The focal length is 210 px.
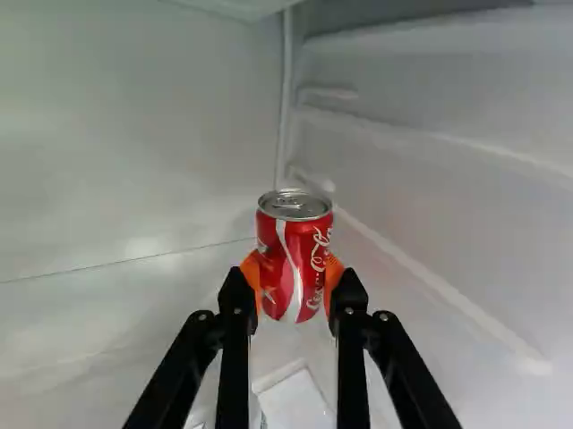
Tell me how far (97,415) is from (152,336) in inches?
3.63

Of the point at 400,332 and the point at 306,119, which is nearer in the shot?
the point at 400,332

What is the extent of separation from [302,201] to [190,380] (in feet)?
0.388

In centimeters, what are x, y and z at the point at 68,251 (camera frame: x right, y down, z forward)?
(-22.0, 2.7, 20.2)

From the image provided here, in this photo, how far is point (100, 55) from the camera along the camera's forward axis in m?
0.157

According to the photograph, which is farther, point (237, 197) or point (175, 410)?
point (237, 197)

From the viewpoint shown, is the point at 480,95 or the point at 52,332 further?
the point at 52,332

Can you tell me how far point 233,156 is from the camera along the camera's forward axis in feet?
0.787

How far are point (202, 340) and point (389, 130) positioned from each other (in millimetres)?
178

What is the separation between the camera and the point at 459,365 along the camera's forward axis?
138mm

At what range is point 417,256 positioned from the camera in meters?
0.151

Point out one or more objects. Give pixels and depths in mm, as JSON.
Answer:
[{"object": "red drink can", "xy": [293, 259], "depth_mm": 144}, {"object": "fridge", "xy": [117, 134], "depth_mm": 183}]

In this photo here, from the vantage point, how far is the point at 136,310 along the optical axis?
10.41 inches

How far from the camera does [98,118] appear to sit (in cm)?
17.3

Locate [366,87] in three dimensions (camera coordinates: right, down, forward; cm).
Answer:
(5.5, -10.6, 16.4)

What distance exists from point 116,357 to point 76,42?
0.343m

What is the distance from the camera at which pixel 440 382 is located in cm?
15.1

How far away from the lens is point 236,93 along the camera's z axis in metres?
0.213
